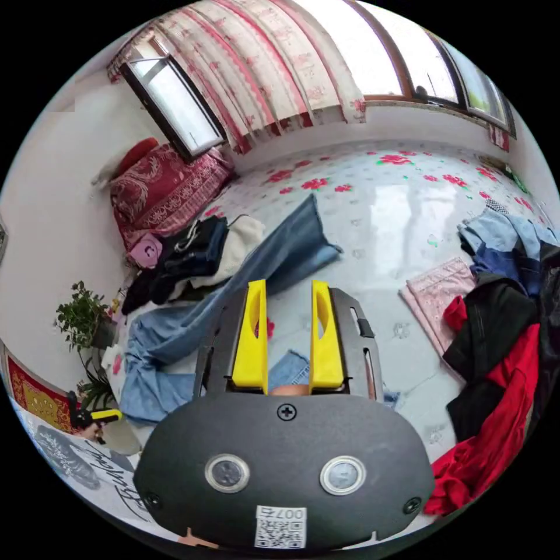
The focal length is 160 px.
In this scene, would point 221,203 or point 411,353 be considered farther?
point 221,203

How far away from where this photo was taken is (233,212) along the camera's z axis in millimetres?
923

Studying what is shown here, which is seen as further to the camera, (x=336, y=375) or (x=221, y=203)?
(x=221, y=203)

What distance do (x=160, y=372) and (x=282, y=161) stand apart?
1737 millimetres

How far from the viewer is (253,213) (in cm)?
81.3

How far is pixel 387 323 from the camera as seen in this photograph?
0.961 ft

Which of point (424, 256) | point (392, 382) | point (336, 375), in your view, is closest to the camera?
point (336, 375)

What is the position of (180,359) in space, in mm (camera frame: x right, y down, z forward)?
(-316, 239, 442)

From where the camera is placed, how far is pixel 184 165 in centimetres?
101.5

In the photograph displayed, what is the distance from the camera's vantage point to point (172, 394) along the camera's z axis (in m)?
0.358

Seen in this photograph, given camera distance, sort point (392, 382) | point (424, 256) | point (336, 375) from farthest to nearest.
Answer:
point (424, 256) → point (392, 382) → point (336, 375)

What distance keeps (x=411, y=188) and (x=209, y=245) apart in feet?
2.788

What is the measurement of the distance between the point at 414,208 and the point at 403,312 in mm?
424

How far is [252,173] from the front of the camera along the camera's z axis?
1380 mm

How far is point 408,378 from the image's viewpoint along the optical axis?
0.217m

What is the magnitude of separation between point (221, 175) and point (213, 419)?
176.4 centimetres

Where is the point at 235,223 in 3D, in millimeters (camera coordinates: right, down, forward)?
(-182, -259, 649)

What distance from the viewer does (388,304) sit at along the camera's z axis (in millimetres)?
313

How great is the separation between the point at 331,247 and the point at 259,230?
28.0 cm

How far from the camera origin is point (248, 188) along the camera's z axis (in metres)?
1.123

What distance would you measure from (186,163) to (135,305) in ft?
3.887

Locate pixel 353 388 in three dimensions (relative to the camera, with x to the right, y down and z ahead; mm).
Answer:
(30, 41, 53)

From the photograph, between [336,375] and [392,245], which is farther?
[392,245]
